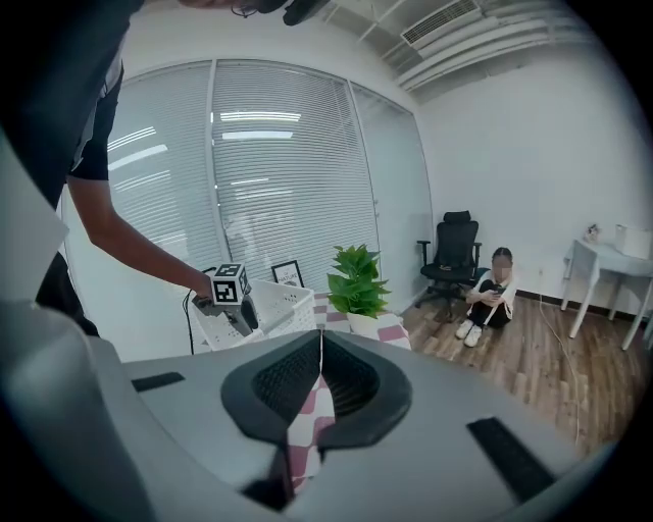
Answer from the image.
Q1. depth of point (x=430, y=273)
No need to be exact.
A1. 134 centimetres

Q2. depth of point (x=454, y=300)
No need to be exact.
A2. 145 centimetres

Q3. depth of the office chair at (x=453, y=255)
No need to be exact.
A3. 146 centimetres

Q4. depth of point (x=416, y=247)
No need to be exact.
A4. 153 centimetres

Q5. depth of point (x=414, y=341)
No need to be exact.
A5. 110 centimetres

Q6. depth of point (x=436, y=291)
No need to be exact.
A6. 163 centimetres

